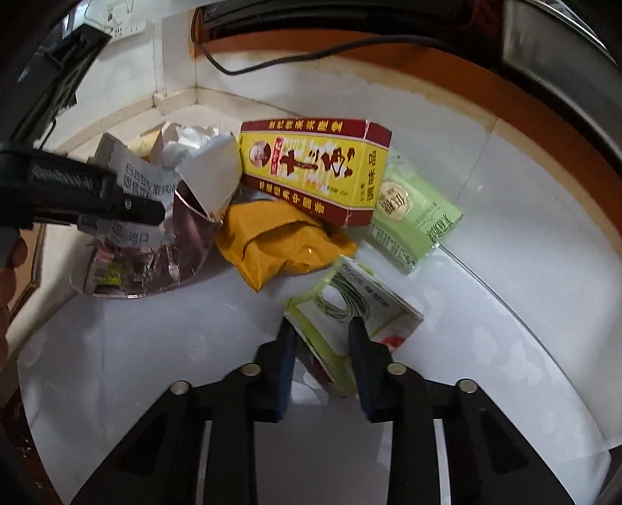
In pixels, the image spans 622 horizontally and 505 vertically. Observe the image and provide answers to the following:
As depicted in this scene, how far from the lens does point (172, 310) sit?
5.42 inches

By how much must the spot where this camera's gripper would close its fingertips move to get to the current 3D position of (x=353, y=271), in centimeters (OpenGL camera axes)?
(2.0, 2.7, -1.6)

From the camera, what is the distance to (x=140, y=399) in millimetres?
98

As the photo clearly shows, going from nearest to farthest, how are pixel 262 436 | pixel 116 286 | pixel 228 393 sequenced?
pixel 228 393, pixel 262 436, pixel 116 286

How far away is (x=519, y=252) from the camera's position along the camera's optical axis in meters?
0.153

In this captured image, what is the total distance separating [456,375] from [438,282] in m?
0.076

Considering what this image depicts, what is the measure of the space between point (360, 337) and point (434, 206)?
0.402ft

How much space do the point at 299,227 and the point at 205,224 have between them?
64mm

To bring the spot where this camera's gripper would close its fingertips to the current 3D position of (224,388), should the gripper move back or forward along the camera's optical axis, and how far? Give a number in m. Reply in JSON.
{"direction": "back", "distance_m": 0.067}

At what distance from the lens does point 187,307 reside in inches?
5.57

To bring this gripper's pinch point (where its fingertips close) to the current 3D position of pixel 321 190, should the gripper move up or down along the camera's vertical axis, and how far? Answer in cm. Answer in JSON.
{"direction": "up", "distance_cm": 7.9}

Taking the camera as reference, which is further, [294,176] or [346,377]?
[294,176]

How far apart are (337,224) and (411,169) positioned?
87 mm

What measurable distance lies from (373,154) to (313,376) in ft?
0.456

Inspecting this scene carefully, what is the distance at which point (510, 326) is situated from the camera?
0.155 metres

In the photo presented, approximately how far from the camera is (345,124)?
13.6cm

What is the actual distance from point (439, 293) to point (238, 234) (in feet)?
0.502

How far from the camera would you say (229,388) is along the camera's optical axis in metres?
0.062

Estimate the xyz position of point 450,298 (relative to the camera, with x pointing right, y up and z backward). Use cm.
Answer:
(10.5, -3.4, -16.8)

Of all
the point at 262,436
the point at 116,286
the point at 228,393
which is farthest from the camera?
the point at 116,286

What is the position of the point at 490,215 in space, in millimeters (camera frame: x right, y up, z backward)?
(144, 34, -162)

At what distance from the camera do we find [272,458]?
0.314ft

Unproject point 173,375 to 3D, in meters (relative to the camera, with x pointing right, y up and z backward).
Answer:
(-0.088, -0.074, -0.113)

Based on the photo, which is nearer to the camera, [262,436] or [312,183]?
[262,436]

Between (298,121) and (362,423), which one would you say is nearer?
(362,423)

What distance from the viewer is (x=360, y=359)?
0.271ft

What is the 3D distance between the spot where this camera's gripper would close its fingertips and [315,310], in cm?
1.1
